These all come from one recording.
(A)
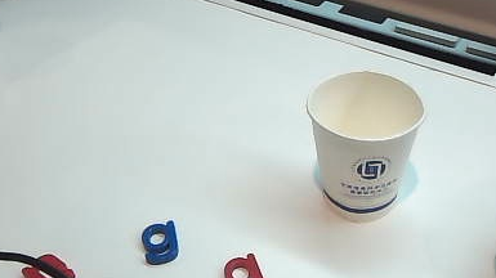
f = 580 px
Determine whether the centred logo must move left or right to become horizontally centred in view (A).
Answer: left
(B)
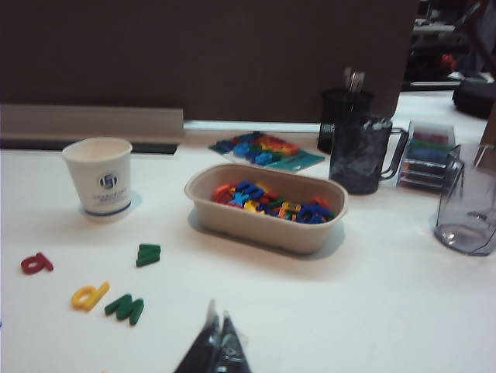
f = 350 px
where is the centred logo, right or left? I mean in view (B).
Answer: left
